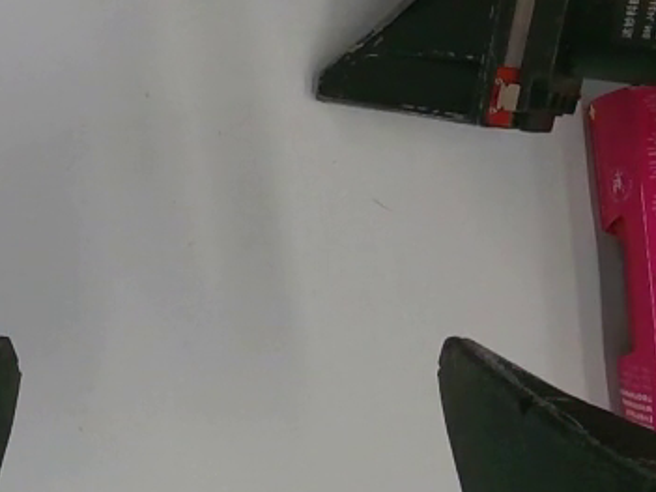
Q1. Let me know the depth of the spot at (505, 401). Measure in centimetres.
A1. 11.9 cm

Q2. So is the spot at (38, 371) further from the camera than 60 cm, would you say? True or false?
A2. False

Q3. How far does the camera sit from the spot at (563, 255) in centimetres?
A3. 35.7 cm

Q4. What's the depth to the spot at (199, 195) in centimetres?
A4. 31.5 cm

Q5. what is distance between the spot at (199, 195) and the spot at (172, 90)
Measure in centimetres.
A5. 4.7 cm

Q6. What is the Euclidean distance between the spot at (38, 371) and the spot at (636, 257) in centimetres?
A6. 26.2 cm

Q7. What's the camera's distance to the spot at (636, 257) in centimetres?
A7. 33.4 cm

Q8. Estimate the camera's range to the spot at (322, 264). Measure in centimetres.
A8. 32.7 cm

